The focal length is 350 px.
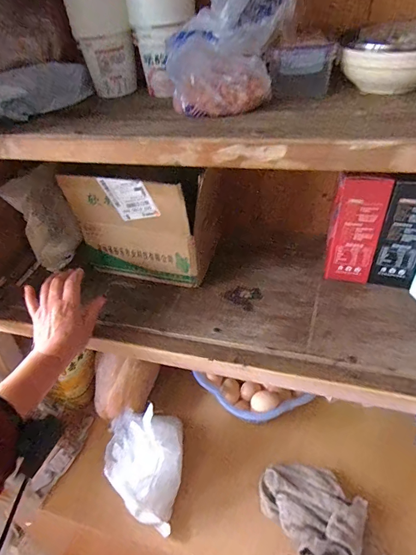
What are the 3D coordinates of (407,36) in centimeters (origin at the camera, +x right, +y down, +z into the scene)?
(25.3, -30.7, 44.6)

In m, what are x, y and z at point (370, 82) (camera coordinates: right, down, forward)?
(0.213, -0.257, 0.461)

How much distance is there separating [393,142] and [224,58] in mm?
252

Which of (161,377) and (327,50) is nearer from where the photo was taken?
(327,50)

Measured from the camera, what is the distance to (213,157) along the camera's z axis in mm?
352

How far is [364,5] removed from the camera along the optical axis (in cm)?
51.4

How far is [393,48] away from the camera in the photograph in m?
0.443

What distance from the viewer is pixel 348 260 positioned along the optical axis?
1.991 ft

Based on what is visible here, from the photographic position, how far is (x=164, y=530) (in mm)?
612

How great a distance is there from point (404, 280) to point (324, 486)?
0.379 meters

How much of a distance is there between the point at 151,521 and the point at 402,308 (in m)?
0.544

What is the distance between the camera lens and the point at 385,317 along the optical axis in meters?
0.567

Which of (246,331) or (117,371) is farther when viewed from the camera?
(117,371)

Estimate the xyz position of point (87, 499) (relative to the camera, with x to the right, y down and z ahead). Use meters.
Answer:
(-0.227, 0.414, 0.672)

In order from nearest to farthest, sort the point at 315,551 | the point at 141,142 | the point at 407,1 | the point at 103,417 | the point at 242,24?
the point at 141,142
the point at 242,24
the point at 407,1
the point at 315,551
the point at 103,417

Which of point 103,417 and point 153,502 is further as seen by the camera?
point 103,417

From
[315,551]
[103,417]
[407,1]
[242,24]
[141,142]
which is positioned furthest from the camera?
[103,417]

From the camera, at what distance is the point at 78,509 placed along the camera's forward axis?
2.183 feet

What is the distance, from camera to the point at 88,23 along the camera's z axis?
49.3 centimetres

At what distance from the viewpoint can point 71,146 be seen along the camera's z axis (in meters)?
0.394

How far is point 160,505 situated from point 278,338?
360 millimetres

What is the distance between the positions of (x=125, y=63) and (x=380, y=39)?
1.216 ft

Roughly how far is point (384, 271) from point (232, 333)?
276 millimetres
